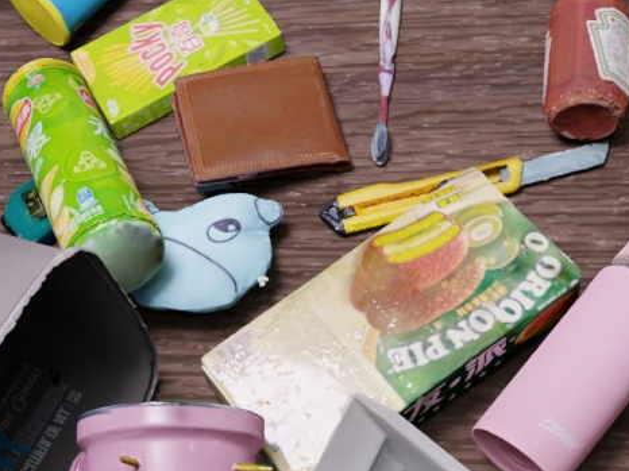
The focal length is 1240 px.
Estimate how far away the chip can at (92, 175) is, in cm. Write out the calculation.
Edge pixels: (23, 65), (135, 290)
Real size across the line of sight: about 18.7 cm
Size in pixels = sqrt((135 - 23)^2 + (290 - 65)^2) = 251 px
Distance from the camera = focal length * real size / size in pixels = 1240 * 18.7 / 251 = 92.4 cm
